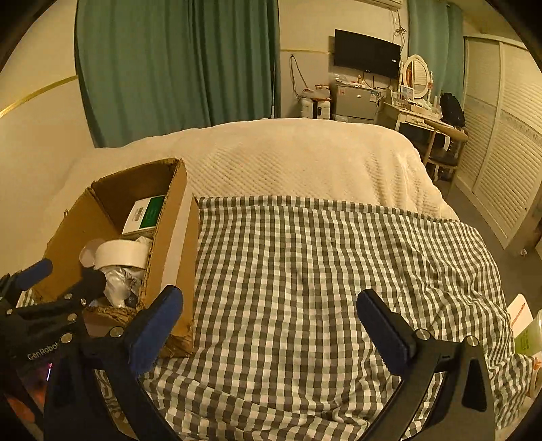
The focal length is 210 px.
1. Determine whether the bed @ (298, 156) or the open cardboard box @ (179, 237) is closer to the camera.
That's the open cardboard box.
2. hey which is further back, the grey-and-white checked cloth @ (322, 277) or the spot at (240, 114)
The spot at (240, 114), I'd say.
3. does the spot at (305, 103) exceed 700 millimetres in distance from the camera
Yep.
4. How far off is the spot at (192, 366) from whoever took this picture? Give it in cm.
Roughly 20.4 centimetres.
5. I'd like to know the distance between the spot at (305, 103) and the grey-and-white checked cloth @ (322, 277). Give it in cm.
I get 169.3 centimetres.
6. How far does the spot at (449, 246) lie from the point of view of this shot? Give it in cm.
Close to 30.9 centimetres.
